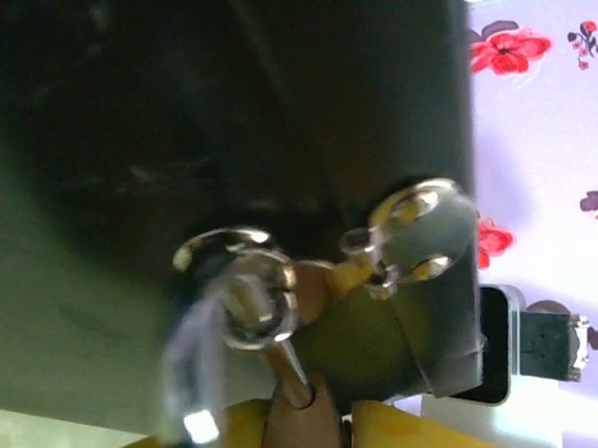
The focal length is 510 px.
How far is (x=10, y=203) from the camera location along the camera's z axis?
0.06m

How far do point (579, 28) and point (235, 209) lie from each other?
76.8 centimetres

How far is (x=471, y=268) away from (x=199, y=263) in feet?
0.14

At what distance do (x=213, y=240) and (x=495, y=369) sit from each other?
14.1cm

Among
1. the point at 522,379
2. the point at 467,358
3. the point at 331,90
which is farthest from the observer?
the point at 522,379

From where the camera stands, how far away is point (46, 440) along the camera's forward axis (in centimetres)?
15.0

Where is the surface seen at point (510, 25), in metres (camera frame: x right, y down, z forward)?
(0.296, -0.279, 0.705)

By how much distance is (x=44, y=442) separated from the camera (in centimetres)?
14.9

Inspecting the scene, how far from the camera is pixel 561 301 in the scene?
0.60 meters

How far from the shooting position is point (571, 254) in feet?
2.01

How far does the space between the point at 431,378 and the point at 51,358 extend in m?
0.08

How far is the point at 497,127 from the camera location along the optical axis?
0.68 meters

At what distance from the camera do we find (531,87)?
0.68m

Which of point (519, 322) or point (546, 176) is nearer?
point (519, 322)

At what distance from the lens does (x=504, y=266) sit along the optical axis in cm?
63.3

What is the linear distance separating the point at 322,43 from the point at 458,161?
0.02 m

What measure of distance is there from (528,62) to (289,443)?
730 mm

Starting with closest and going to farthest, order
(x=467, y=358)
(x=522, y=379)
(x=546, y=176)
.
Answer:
1. (x=467, y=358)
2. (x=522, y=379)
3. (x=546, y=176)

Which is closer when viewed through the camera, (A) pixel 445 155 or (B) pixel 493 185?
(A) pixel 445 155

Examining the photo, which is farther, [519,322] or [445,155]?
[519,322]

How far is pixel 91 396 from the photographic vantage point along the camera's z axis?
11.7cm

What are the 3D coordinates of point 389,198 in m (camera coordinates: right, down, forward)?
(0.012, -0.003, 0.065)

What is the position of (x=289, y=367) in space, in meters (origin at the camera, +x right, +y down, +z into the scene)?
(-0.002, 0.024, 0.084)
